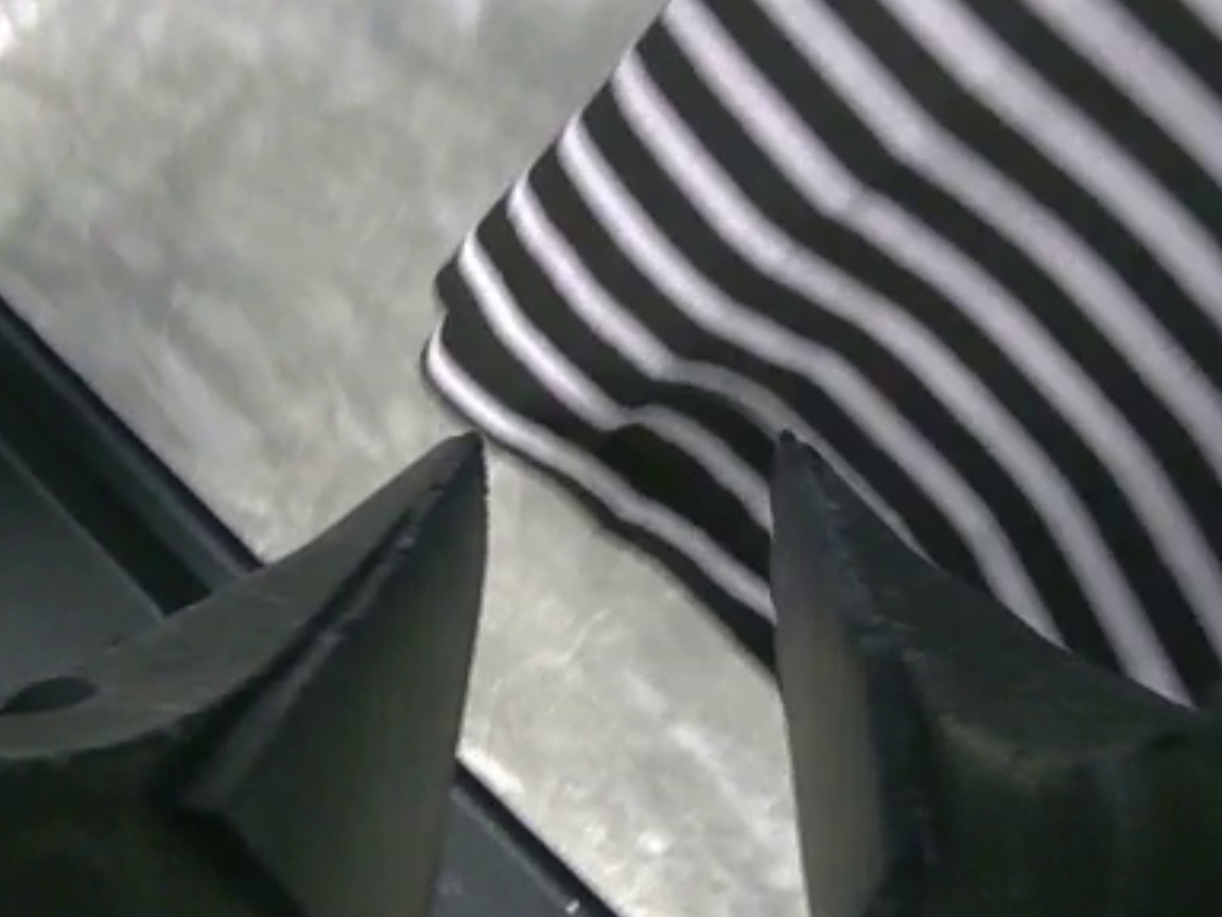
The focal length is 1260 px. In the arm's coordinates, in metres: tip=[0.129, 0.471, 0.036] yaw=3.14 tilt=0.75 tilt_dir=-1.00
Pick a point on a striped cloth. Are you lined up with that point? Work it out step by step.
Striped cloth: pixel (1140, 154)
Going straight down, the gripper lands at: (703, 415)
Offset right in the picture ≈ 0.052 m
Offset up in the picture ≈ 0.038 m
Picture right, in the arm's axes = (cos(yaw), sin(yaw)) = (cos(3.14), sin(3.14)) = (-1.000, 0.002)
Picture up, in the arm's axes = (-sin(yaw), cos(yaw)) = (-0.002, -1.000)
Move = offset right × picture right + offset up × picture up = 0.052 × (-1.000, 0.002) + 0.038 × (-0.002, -1.000) = (-0.052, -0.038) m
New position = tip + move = (0.129, 0.471) + (-0.052, -0.038) = (0.077, 0.433) m
Distance to move = √((-0.052)² + (-0.038)²) = 0.064 m
Lined up (within 0.02 m)? 0.064 ≥ 0.02, so no
